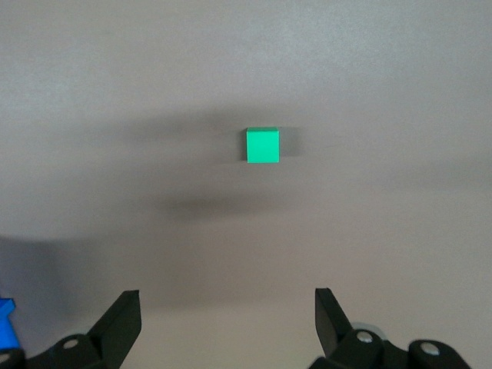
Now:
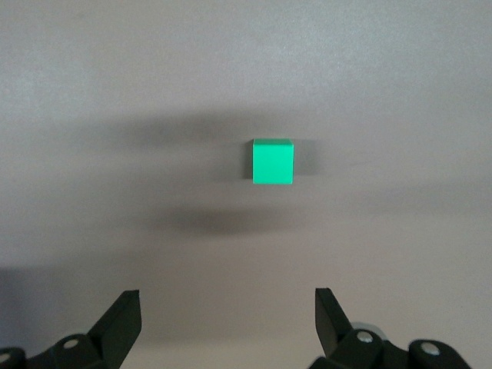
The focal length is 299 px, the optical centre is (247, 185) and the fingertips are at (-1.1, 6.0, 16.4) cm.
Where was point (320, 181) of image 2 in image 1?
[303, 161]
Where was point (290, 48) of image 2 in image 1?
[275, 53]
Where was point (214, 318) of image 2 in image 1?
[219, 284]
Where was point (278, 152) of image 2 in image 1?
[267, 137]
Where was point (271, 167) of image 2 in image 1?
[262, 149]
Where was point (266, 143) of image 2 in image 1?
[257, 130]
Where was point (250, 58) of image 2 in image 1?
[243, 62]
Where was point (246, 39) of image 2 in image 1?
[239, 47]
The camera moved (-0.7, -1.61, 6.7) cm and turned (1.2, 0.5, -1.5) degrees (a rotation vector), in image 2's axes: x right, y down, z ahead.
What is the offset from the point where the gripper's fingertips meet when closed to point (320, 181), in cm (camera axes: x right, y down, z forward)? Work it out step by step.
In image 1: (303, 161)
Lens distortion: small
Corrected for the turn = (303, 161) rotated by (-1.2, -0.5, 1.5) degrees = (301, 169)
Shift in x = 301 - 320 = -19 px
Pixels from centre = 301 - 247 = 54 px
Depth = (focal length * move right - pixels from centre * move ahead) / shift = (299 * (-0.7) - 54 * 6.7) / (-19) = (-209.3 - 361.8) / (-19) = -571.1 / (-19) = 30.1 cm
Right of the camera = (x - centre x) * depth / focal length = (320 - 247) * 30.1 / 299 = 7.3 cm
Down from the camera = (y - centre y) * depth / focal length = (181 - 185) * 30.1 / 299 = -0.4 cm
Offset = (right, down, depth) - fingertips = (7.3, -0.4, 30.1) - (-1.1, 6.0, 16.4) = (8.4, -6.4, 13.7) cm
Between the fingers? no
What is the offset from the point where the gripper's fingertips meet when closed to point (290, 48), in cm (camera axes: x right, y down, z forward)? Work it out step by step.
In image 1: (275, 53)
Lens distortion: small
Corrected for the turn = (275, 53) rotated by (-1.2, -0.5, 1.5) degrees = (275, 61)
Shift in x = 275 - 290 = -15 px
Pixels from centre = 275 - 247 = 28 px
Depth = (focal length * move right - pixels from centre * move ahead) / shift = (299 * (-0.7) - 28 * 6.7) / (-15) = (-209.3 - 187.6) / (-15) = -396.9 / (-15) = 26.5 cm
Right of the camera ~ 3.9 cm
Down from the camera ~ -12.3 cm
Offset = (right, down, depth) - fingertips = (3.9, -12.3, 26.5) - (-1.1, 6.0, 16.4) = (5.0, -18.3, 10.1) cm
Between the fingers? no
